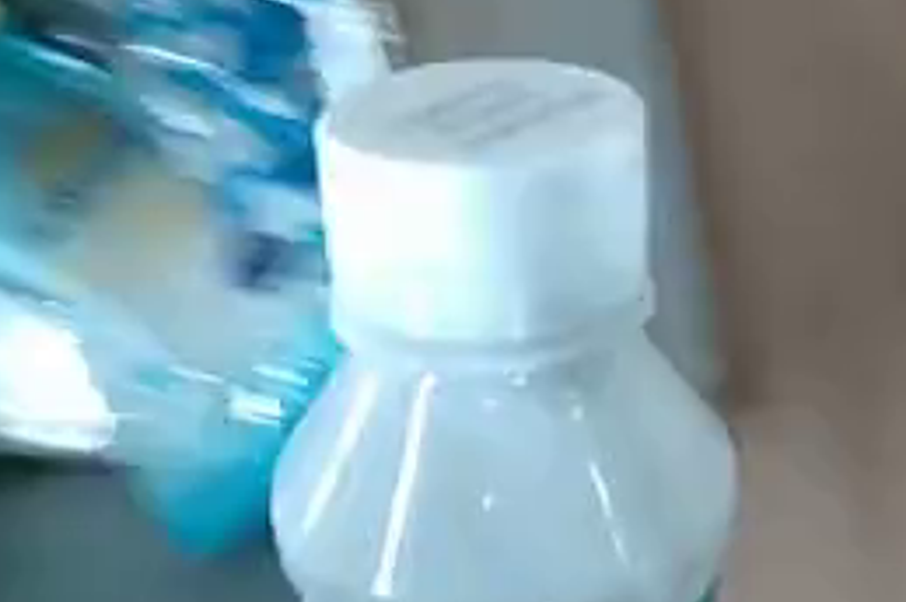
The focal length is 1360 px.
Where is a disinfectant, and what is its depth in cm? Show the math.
Position in the image: (498, 554)
Edge pixels: (278, 550), (718, 579)
Size in the image = √((718 − 278)² + (579 − 550)²) = 441 px
Actual size ≈ 4.0 cm
Distance from the camera = focal length × actual size ÷ size in the image = 1360 × 4.0 ÷ 441 = 12.3 cm
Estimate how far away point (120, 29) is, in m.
0.313
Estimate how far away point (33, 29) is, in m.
0.342
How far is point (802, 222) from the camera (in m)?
0.311
